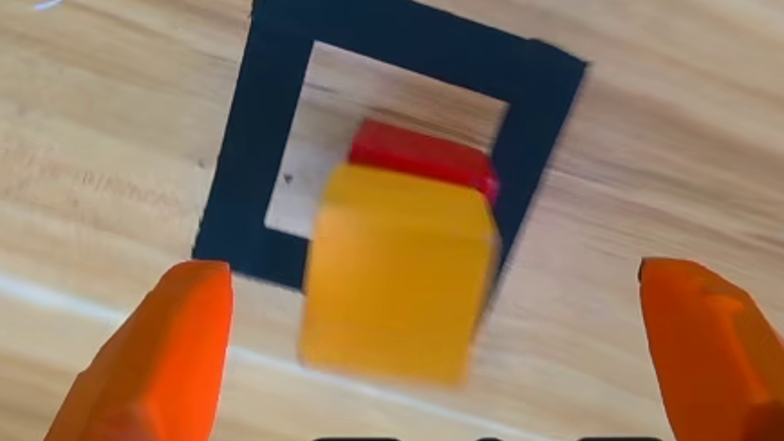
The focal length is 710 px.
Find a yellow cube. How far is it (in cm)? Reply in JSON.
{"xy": [396, 270], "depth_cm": 15.4}
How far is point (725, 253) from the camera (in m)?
0.238
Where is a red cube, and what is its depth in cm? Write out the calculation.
Position in the image: (423, 150)
Endpoints: (355, 138), (495, 180)
Span in pixels = sqrt((495 - 355)^2 + (180 - 138)^2) = 146 px
Real span ≈ 4.2 cm
Depth = focal length * real span / span in pixels = 710 * 4.2 / 146 = 20.4 cm
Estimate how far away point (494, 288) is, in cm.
24.3
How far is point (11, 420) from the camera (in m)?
0.264
